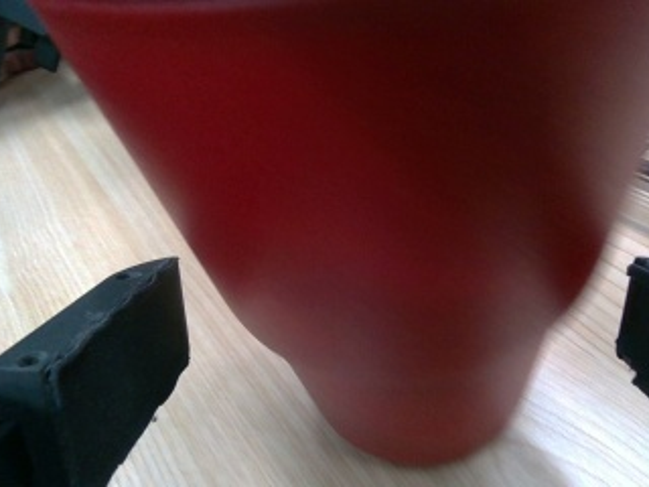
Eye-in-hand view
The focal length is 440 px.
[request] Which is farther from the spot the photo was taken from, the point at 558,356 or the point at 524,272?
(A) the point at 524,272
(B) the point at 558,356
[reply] B
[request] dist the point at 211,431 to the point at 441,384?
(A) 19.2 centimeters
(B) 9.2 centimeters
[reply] B
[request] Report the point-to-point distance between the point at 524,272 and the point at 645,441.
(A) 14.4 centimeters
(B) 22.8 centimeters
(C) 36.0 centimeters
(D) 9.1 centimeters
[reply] D
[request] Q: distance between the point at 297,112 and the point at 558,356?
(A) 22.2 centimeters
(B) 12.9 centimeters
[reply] B
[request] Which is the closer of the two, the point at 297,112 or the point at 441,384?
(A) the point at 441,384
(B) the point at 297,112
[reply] B
